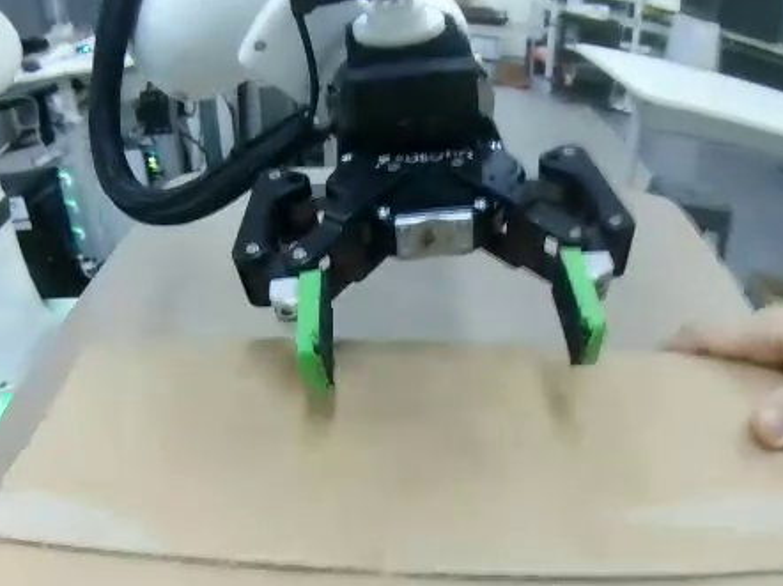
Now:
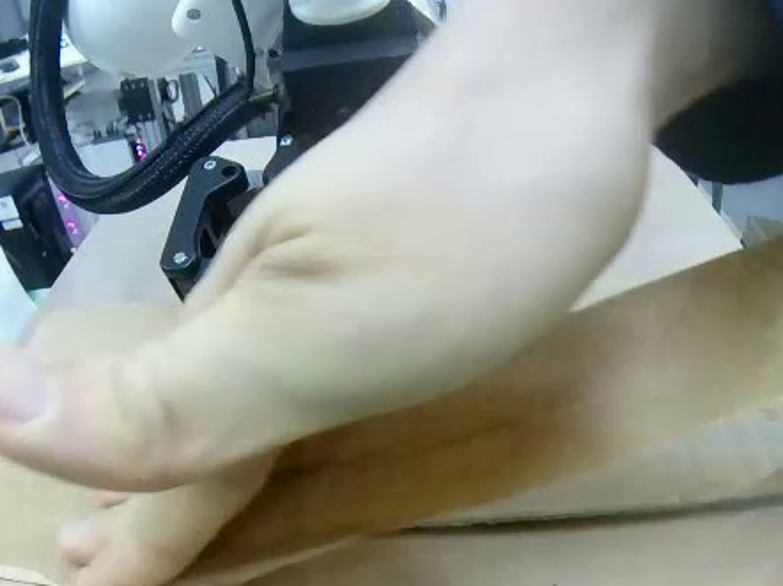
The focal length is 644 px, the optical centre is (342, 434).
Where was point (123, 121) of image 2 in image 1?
[139, 131]
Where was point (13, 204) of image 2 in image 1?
[23, 205]
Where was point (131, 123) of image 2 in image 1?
[148, 134]
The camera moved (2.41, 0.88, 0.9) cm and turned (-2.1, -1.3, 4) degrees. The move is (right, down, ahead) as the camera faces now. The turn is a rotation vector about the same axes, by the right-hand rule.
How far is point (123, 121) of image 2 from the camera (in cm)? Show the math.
In image 1: (139, 131)
Lens distortion: too large to triangulate
Estimated depth ≈ 184.2 cm
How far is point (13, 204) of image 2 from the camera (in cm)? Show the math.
In image 1: (23, 205)
Lens distortion: too large to triangulate
Estimated depth ≈ 160.4 cm
